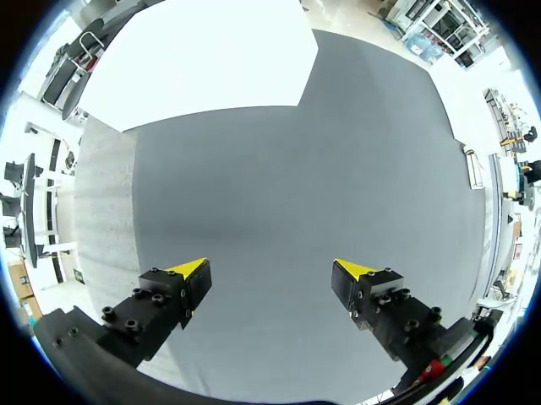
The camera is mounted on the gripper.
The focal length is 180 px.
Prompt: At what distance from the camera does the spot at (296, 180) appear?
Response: Close to 283 mm.

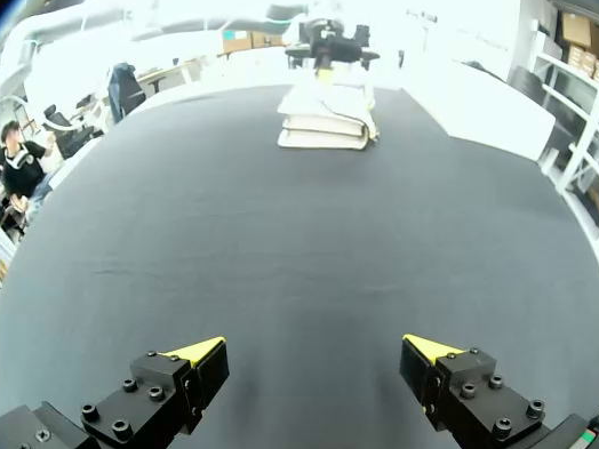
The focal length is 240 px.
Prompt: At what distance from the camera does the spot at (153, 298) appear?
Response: Close to 197 mm.

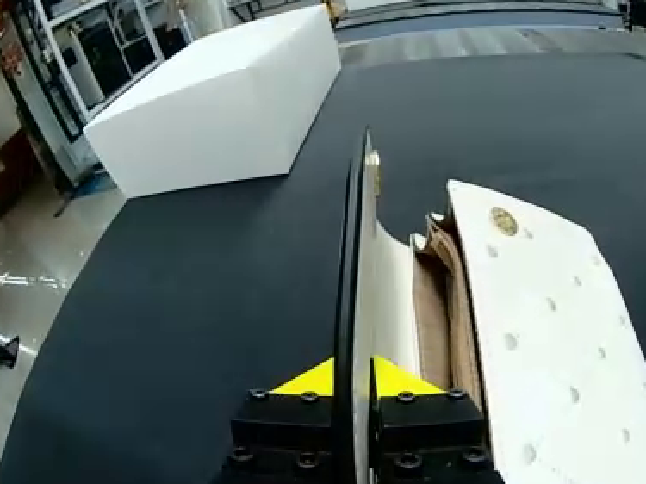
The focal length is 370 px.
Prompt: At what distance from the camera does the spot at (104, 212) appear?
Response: Close to 2577 mm.

